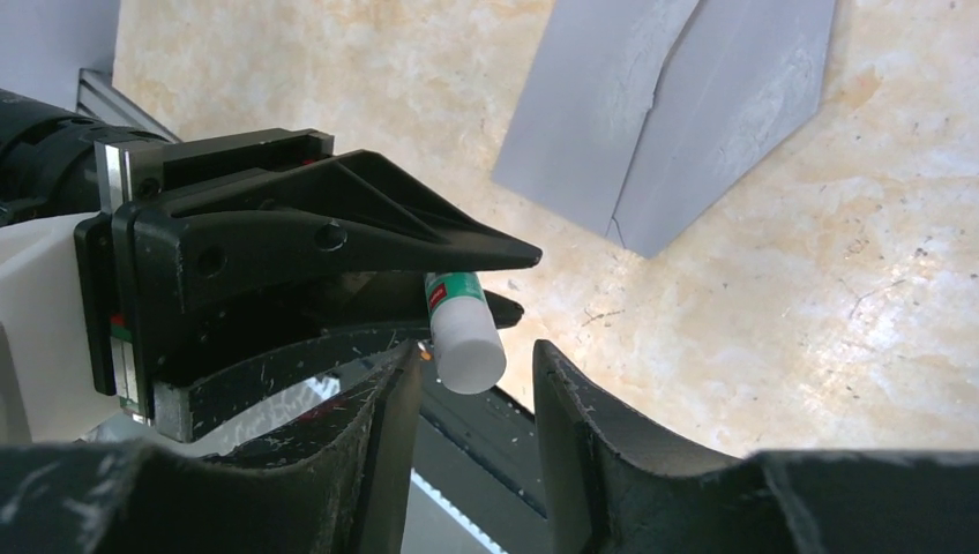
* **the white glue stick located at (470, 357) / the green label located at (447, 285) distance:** 1.3 inches
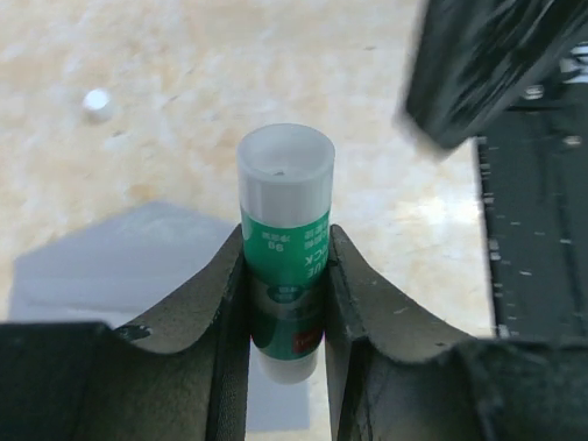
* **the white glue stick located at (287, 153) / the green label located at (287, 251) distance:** 0.9 inches
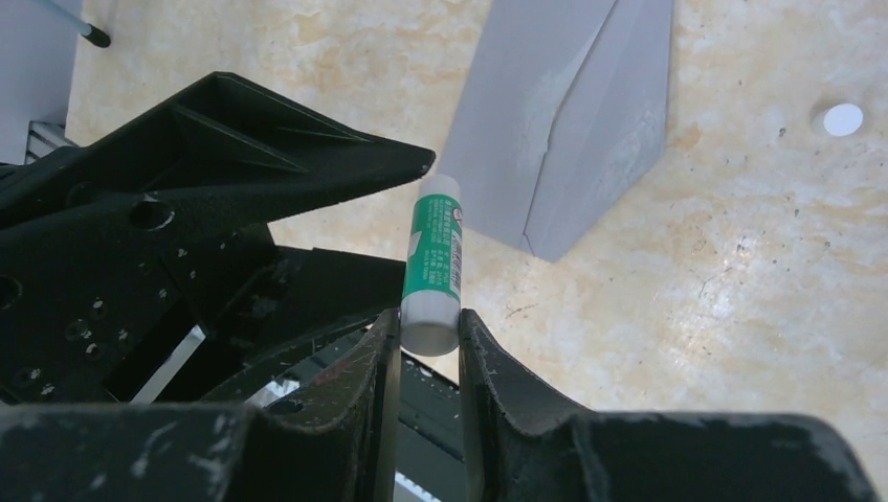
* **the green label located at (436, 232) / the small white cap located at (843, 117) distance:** 11.5 inches
